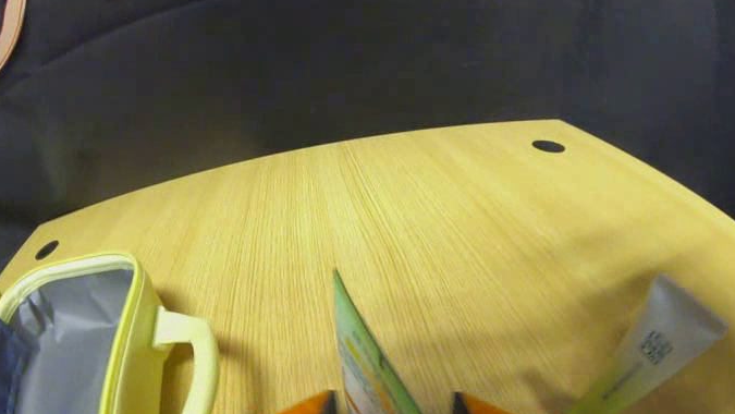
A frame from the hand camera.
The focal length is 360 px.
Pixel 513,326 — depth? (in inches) 8.6 inches.
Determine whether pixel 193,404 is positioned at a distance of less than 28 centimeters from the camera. yep
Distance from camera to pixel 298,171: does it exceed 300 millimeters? yep
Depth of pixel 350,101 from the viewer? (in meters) Approximately 0.532 meters.
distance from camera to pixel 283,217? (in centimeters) Close to 38.8 centimeters.
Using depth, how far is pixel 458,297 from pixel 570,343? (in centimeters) Approximately 9.5 centimeters.
